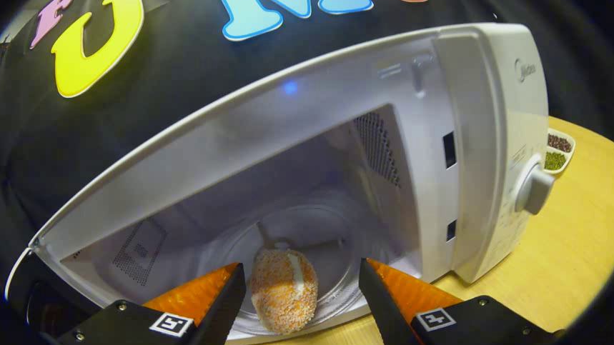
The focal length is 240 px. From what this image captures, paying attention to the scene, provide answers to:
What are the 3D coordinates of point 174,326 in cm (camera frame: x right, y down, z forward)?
(-4.6, 6.2, 5.3)

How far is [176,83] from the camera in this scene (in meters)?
0.420

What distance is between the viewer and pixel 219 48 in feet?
1.493

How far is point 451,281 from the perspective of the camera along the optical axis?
22.2cm

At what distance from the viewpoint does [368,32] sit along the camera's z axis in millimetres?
537

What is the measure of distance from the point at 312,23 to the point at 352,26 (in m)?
0.117

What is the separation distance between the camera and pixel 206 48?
443 mm

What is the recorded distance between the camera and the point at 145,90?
0.387m

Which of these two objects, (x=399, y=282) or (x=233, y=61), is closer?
(x=399, y=282)

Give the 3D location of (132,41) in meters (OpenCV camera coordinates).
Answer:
(-0.417, -0.360, 0.345)

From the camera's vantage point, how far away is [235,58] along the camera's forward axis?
473 millimetres

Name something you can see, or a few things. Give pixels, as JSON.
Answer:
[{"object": "food", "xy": [284, 291]}, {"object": "glass turntable", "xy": [333, 230]}]

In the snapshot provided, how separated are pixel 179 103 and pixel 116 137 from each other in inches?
6.58

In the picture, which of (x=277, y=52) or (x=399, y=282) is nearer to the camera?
(x=399, y=282)

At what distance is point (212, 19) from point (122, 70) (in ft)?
0.878

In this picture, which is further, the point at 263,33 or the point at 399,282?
the point at 263,33

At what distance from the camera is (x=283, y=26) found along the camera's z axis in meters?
0.489

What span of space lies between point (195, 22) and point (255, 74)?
0.243 meters
